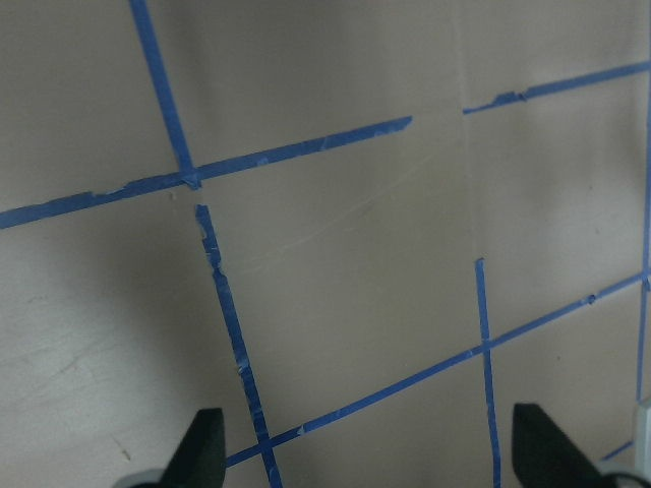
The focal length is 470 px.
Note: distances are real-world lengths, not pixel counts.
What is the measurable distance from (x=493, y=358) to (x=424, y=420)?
0.326 feet

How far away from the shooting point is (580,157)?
19.04 inches

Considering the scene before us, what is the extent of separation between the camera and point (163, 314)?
347mm

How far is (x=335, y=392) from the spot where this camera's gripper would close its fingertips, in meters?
0.278

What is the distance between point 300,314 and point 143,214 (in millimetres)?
148

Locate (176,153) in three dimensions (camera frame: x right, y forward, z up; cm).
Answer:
(-10.4, 32.4, 6.4)

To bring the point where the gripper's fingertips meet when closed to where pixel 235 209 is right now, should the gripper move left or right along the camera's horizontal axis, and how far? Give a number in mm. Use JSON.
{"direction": "left", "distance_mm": 81}

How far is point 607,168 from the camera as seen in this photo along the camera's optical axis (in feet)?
1.656

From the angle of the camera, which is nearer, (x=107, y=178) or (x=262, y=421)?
(x=107, y=178)

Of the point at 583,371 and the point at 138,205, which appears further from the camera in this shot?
the point at 583,371

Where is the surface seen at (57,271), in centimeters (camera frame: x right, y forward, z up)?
(-17.9, 31.2, -1.7)

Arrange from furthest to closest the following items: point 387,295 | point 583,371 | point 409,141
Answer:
point 583,371
point 387,295
point 409,141

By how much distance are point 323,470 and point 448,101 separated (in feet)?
1.162

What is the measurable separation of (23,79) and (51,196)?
2.78 inches

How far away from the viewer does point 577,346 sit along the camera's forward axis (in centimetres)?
55.7

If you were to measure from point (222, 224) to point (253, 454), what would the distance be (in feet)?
0.679

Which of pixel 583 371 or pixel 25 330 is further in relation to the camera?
pixel 583 371

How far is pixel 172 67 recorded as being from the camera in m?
0.310

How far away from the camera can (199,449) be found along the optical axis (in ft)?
0.395

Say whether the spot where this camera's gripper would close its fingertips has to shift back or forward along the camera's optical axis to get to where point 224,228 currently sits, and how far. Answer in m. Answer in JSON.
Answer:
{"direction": "forward", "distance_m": 0.190}

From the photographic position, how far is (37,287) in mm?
309

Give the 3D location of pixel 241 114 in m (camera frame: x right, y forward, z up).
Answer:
(-0.062, 0.335, 0.094)

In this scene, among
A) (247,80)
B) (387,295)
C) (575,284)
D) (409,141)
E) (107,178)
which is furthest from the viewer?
(575,284)

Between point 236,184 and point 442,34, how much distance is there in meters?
0.209

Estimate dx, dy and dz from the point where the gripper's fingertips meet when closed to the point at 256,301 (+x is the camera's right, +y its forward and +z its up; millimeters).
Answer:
(-69, 215, 13)

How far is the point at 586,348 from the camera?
56.5 cm

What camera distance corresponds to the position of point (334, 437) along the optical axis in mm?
440
